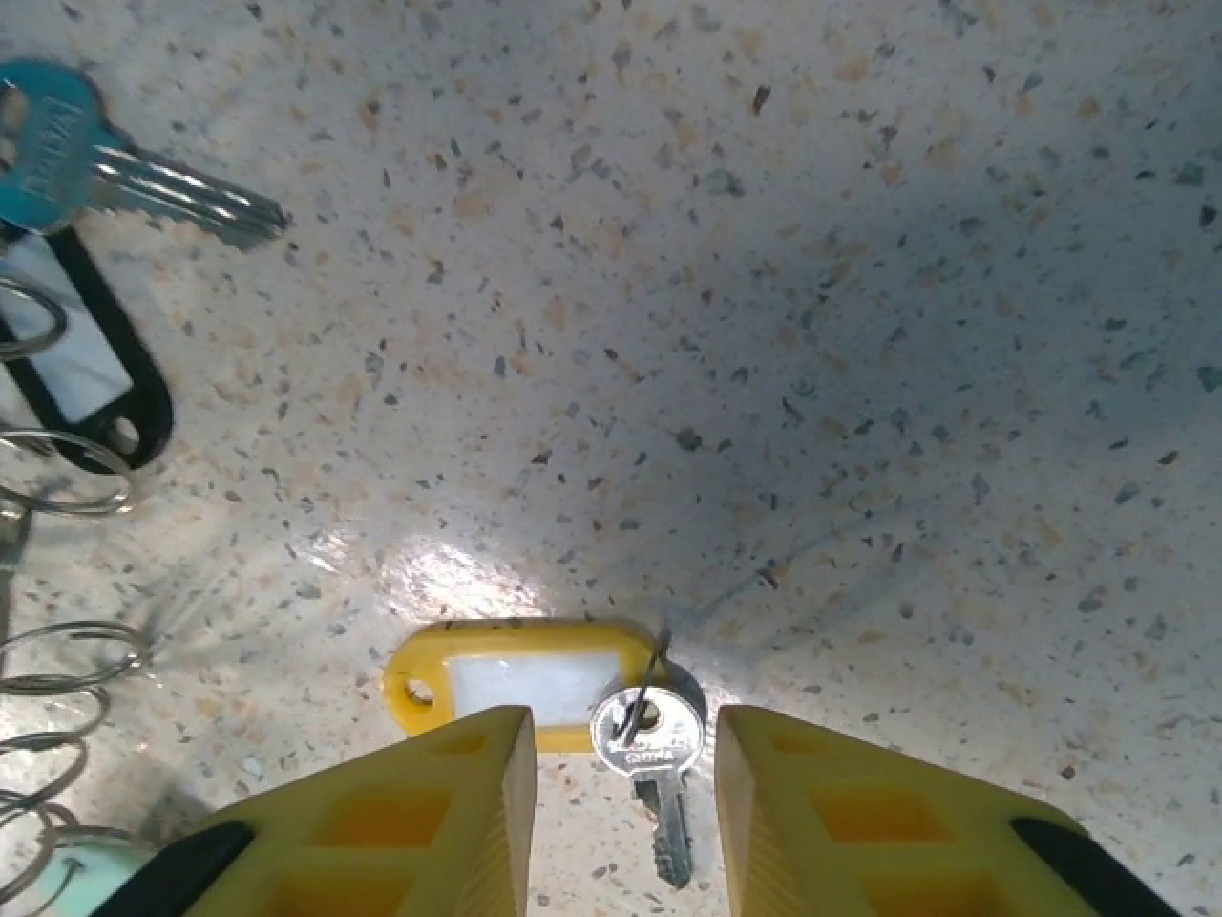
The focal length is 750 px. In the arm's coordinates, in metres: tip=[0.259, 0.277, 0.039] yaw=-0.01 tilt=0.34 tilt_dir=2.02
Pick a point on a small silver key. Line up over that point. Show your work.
Small silver key: pixel (650, 738)
Going straight down, the gripper lands at: (650, 657)
Gap right in the picture ≈ 0.000 m
Gap up in the picture ≈ -0.014 m
Picture right, in the arm's axes = (cos(yaw), sin(yaw)) = (cos(-0.01), sin(-0.01)) = (1.000, -0.010)
Picture up, in the arm's axes = (-sin(yaw), cos(yaw)) = (0.010, 1.000)
Move = gap right × picture right + gap up × picture up = 0.000 × (1.000, -0.010) + (-0.014) × (0.010, 1.000) = (0.000, -0.014) m
Target = tip + move = (0.259, 0.277) + (0.000, -0.014) = (0.259, 0.263) m
Distance to move = √(0.000² + (-0.014)²) = 0.014 m
Lined up before the move (within 0.02 m)? 0.014 < 0.02, so yes
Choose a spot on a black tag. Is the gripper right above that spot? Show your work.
Black tag: pixel (81, 377)
Going straight down, the gripper lands at: (650, 657)
Gap right in the picture ≈ -0.097 m
Gap up in the picture ≈ 0.046 m
Picture right, in the arm's axes = (cos(yaw), sin(yaw)) = (cos(-0.01), sin(-0.01)) = (1.000, -0.010)
Picture up, in the arm's axes = (-sin(yaw), cos(yaw)) = (0.010, 1.000)
Move = gap right × picture right + gap up × picture up = -0.097 × (1.000, -0.010) + 0.046 × (0.010, 1.000) = (-0.097, 0.047) m
Target = tip + move = (0.259, 0.277) + (-0.097, 0.047) = (0.162, 0.324) m
Distance to move = √((-0.097)² + 0.047²) = 0.108 m
Lined up (within 0.02 m)? 0.108 ≥ 0.02, so no
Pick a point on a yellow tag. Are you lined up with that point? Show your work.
Yellow tag: pixel (510, 677)
Going straight down, the gripper lands at: (650, 657)
Gap right in the picture ≈ -0.023 m
Gap up in the picture ≈ -0.004 m
Picture right, in the arm's axes = (cos(yaw), sin(yaw)) = (cos(-0.01), sin(-0.01)) = (1.000, -0.010)
Picture up, in the arm's axes = (-sin(yaw), cos(yaw)) = (0.010, 1.000)
Move = gap right × picture right + gap up × picture up = -0.023 × (1.000, -0.010) + (-0.004) × (0.010, 1.000) = (-0.023, -0.004) m
Target = tip + move = (0.259, 0.277) + (-0.023, -0.004) = (0.236, 0.273) m
Distance to move = √((-0.023)² + (-0.004)²) = 0.023 m
Lined up (within 0.02 m)? 0.023 ≥ 0.02, so no
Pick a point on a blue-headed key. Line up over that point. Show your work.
Blue-headed key: pixel (69, 151)
Going straight down, the gripper lands at: (650, 657)
Gap right in the picture ≈ -0.093 m
Gap up in the picture ≈ 0.082 m
Picture right, in the arm's axes = (cos(yaw), sin(yaw)) = (cos(-0.01), sin(-0.01)) = (1.000, -0.010)
Picture up, in the arm's axes = (-sin(yaw), cos(yaw)) = (0.010, 1.000)
Move = gap right × picture right + gap up × picture up = -0.093 × (1.000, -0.010) + 0.082 × (0.010, 1.000) = (-0.092, 0.083) m
Target = tip + move = (0.259, 0.277) + (-0.092, 0.083) = (0.167, 0.360) m
Distance to move = √((-0.092)² + 0.083²) = 0.124 m
Lined up before the move (within 0.02 m)? 0.124 ≥ 0.02, so no
